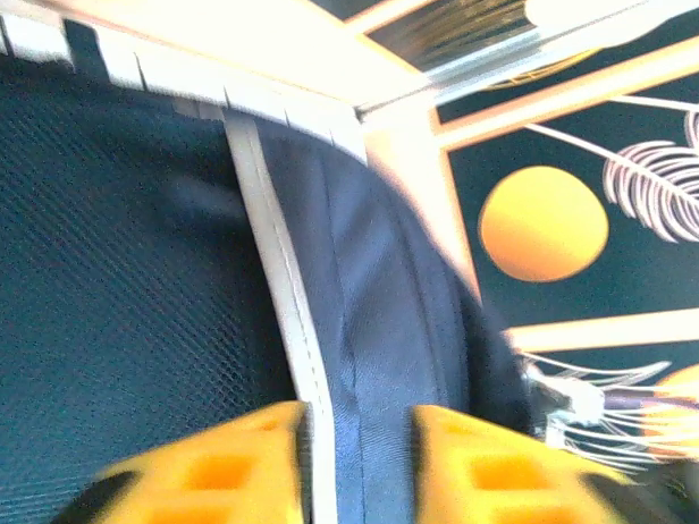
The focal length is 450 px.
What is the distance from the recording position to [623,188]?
2.069 feet

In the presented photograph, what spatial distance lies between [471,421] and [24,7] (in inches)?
15.55

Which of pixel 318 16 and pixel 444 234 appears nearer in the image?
pixel 318 16

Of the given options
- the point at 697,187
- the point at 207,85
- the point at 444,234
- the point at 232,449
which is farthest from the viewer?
the point at 444,234

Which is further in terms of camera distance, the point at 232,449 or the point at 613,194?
the point at 613,194

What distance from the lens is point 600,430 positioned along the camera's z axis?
2.253 ft

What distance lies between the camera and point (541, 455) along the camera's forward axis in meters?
0.069

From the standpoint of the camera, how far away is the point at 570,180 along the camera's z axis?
2.172ft

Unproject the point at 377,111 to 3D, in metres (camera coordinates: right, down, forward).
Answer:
(0.047, -0.256, 0.763)

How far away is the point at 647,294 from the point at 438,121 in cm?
40.8

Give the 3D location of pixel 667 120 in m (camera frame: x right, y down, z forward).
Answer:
(0.428, -0.190, 0.595)

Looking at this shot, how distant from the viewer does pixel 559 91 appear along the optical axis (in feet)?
2.133

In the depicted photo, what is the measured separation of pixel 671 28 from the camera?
579mm

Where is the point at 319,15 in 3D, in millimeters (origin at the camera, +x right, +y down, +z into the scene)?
(-30, -249, 451)

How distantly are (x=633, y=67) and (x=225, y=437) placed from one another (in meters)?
0.731

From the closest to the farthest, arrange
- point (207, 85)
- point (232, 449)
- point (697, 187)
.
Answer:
point (232, 449) < point (207, 85) < point (697, 187)

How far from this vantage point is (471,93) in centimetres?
70.9

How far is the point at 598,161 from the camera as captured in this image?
0.641 m

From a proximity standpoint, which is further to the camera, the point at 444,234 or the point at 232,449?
the point at 444,234

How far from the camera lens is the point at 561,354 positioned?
70.2cm

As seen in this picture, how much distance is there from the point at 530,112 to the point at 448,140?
0.426 ft

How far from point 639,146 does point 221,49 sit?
55.9 cm

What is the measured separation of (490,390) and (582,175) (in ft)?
1.602
